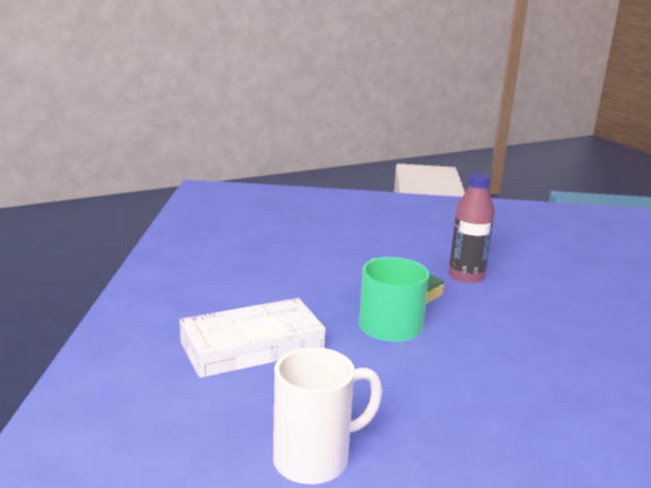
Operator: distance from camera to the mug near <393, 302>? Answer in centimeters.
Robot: Approximately 87.3 centimeters.
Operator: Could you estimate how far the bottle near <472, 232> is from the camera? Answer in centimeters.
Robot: Approximately 101.8 centimeters.
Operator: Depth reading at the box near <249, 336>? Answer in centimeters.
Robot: Approximately 83.0 centimeters.
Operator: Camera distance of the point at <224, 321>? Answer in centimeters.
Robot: Approximately 85.7 centimeters.
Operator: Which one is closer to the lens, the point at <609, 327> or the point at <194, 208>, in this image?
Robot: The point at <609, 327>.
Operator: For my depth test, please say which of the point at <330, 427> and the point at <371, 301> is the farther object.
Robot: The point at <371, 301>.
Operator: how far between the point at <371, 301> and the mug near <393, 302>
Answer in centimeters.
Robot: Approximately 2.8 centimeters.
